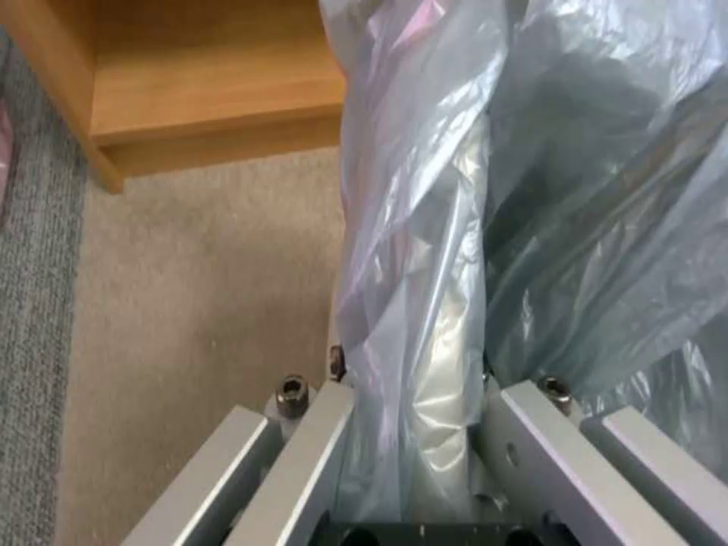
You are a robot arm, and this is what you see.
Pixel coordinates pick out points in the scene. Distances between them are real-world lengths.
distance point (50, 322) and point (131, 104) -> Close to 19.2cm.
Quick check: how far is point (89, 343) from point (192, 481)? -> It comes to 39.6cm.
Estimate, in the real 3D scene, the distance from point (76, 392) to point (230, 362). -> That's roughly 14.7cm.
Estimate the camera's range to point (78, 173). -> Its depth is about 44.5cm.
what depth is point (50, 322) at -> I'd estimate 38.3cm.
